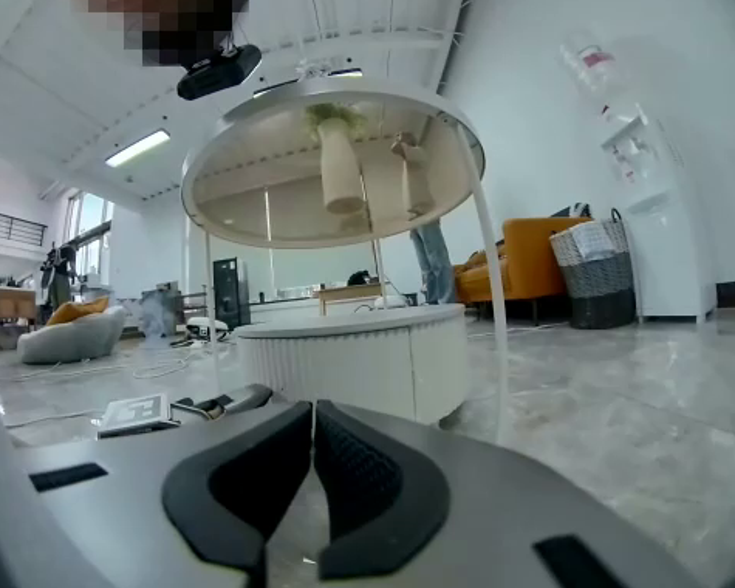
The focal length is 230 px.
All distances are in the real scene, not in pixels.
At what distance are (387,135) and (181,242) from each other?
457.0 centimetres

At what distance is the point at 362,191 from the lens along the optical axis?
1.499 feet

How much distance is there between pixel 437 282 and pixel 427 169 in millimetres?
1487

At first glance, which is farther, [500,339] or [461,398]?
[461,398]

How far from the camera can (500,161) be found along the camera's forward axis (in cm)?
188.1

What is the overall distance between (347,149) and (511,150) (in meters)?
2.117

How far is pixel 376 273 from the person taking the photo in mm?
3665

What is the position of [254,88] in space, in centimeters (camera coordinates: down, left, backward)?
(-236.6, 117.8, -193.6)

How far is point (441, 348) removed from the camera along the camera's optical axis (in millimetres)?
303

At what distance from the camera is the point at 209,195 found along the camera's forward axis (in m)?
0.320

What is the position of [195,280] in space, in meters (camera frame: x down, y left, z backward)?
(-0.231, 2.977, -3.393)

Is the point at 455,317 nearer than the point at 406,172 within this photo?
Yes

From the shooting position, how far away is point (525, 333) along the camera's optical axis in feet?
3.354

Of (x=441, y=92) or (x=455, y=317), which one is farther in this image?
(x=441, y=92)

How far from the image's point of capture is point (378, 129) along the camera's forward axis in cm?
26.5

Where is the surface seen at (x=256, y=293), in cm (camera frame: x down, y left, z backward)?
(-1.0, 180.7, -352.1)

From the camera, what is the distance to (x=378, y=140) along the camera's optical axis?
29.1 centimetres

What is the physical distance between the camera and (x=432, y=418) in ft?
0.970

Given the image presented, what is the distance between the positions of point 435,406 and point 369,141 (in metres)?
0.369

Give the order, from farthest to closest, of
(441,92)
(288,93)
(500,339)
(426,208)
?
1. (441,92)
2. (426,208)
3. (500,339)
4. (288,93)

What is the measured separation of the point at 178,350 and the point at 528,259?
226.9 centimetres

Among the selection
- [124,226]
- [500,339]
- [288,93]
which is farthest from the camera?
[124,226]

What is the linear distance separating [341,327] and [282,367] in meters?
0.094
